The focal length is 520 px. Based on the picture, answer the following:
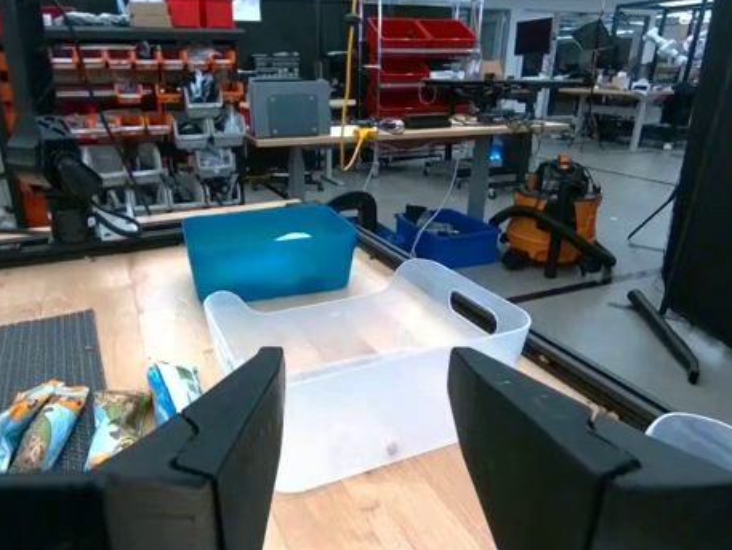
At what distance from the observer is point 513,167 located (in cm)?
360.3

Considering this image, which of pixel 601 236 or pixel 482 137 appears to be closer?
pixel 482 137

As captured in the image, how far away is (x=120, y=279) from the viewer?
1.946 ft

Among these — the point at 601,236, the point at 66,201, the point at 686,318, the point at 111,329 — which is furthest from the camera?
the point at 601,236

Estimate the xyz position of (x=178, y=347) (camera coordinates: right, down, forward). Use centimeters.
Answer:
(-16.8, 6.5, 45.1)

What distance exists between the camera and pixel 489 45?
4.43 metres

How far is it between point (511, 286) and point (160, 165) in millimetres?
1829

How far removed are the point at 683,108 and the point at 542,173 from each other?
2741 millimetres

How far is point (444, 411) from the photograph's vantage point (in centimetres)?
32.5

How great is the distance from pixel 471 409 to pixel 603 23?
5252 mm

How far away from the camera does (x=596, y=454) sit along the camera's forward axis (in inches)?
2.52

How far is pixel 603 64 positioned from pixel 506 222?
2464mm

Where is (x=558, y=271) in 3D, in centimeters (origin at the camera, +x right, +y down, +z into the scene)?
(103.4, -1.6, 292.9)

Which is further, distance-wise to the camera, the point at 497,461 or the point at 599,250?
the point at 599,250

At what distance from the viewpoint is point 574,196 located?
2764mm

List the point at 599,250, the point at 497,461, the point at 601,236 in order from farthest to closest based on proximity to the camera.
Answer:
1. the point at 601,236
2. the point at 599,250
3. the point at 497,461

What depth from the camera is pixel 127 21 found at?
204.6 centimetres

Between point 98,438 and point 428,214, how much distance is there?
301.5 cm

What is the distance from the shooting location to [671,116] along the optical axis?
4.86 m

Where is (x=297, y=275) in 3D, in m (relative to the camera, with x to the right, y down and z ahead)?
(-0.075, 0.000, 0.555)

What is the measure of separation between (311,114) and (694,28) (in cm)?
376.5

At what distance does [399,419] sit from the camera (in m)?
0.31

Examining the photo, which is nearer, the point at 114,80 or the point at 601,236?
the point at 114,80
